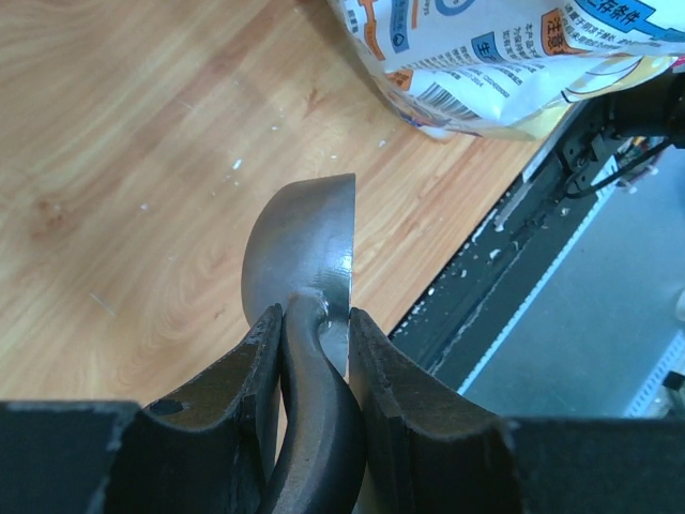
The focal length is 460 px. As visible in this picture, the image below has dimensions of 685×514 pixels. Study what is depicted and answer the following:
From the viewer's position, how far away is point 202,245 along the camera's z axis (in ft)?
1.076

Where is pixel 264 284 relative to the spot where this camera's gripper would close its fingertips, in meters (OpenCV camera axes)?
(-0.019, -0.009, 0.012)

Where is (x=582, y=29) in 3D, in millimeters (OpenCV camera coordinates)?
(95, -90, 187)

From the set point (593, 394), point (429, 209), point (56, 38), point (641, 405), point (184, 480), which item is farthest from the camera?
point (641, 405)

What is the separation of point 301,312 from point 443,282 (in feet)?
1.115

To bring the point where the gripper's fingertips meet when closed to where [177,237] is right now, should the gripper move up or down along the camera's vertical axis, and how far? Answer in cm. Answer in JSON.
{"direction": "up", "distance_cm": 3.3}

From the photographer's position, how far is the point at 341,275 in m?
0.149

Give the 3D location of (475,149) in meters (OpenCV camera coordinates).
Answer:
(0.125, -0.101, 0.442)

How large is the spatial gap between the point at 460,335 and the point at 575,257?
0.616ft

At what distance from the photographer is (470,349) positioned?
19.51 inches

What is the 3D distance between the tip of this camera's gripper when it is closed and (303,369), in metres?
0.040

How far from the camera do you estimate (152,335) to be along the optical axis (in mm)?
323

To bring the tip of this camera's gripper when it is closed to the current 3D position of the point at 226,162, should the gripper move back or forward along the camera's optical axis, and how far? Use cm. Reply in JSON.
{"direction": "forward", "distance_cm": 17.5}

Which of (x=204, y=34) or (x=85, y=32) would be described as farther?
(x=204, y=34)

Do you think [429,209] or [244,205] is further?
[429,209]

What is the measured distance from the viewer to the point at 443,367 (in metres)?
0.479

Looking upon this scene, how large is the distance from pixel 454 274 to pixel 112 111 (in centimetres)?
33.1

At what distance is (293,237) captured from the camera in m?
0.159

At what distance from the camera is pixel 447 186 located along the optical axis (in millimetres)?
434

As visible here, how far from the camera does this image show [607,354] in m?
0.646

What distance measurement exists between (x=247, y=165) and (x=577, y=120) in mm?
369

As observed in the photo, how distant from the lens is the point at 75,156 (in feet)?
0.903

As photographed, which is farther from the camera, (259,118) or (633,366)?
(633,366)

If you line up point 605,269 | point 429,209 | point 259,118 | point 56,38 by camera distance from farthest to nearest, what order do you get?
point 605,269 > point 429,209 > point 259,118 > point 56,38

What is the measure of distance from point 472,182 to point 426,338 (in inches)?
6.24

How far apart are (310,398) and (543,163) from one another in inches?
18.59

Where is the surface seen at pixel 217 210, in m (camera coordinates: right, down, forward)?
(-0.089, -0.033, 0.328)
